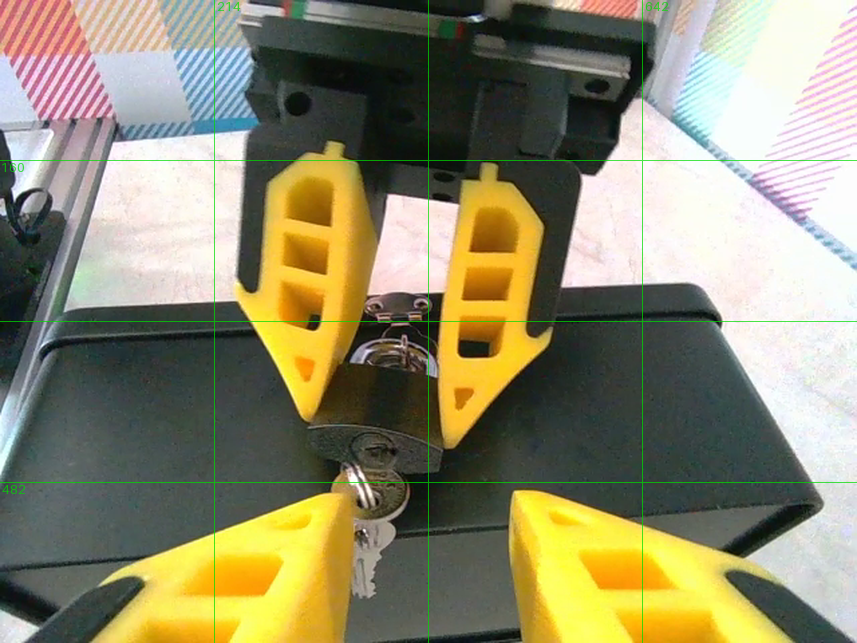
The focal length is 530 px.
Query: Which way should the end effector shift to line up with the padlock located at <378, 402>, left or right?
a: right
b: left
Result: b
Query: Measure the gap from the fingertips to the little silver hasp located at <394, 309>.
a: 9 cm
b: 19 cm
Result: a
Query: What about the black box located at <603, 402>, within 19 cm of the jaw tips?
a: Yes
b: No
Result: a
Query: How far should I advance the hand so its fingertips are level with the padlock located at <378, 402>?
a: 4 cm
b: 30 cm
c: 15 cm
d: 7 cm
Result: a
